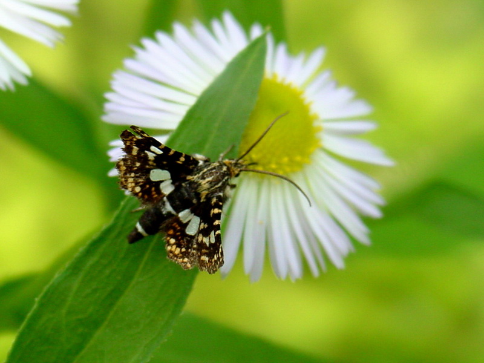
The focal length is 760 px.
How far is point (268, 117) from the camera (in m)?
0.052
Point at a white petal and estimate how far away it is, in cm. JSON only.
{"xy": [257, 232], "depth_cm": 5.1}
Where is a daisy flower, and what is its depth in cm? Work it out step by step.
Pixel: (287, 145)
Opposite edges: (156, 34), (365, 242)
Span in the image = √((365 - 156)² + (242 - 34)²) = 295 px
True span ≈ 2.1 cm
Depth = focal length × true span / span in the image = 760 × 2.1 / 295 = 5.4 cm
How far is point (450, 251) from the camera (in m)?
0.071
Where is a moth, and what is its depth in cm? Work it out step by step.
Pixel: (181, 195)
Opposite edges: (125, 130), (221, 264)
Span in the image = √((221 - 125)² + (264 - 130)²) = 165 px
True span ≈ 1.0 cm
Depth = focal length × true span / span in the image = 760 × 1.0 / 165 = 4.6 cm
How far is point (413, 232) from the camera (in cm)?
7.0
